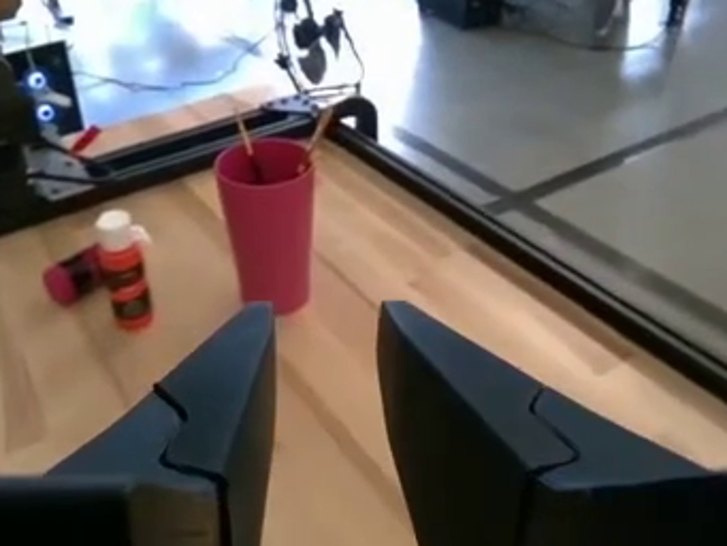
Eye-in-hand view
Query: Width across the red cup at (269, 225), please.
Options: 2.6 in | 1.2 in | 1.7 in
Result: 2.6 in
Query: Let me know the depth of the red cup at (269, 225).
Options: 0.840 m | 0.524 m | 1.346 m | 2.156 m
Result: 0.524 m
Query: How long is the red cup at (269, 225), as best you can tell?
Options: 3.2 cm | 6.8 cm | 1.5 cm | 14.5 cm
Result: 14.5 cm
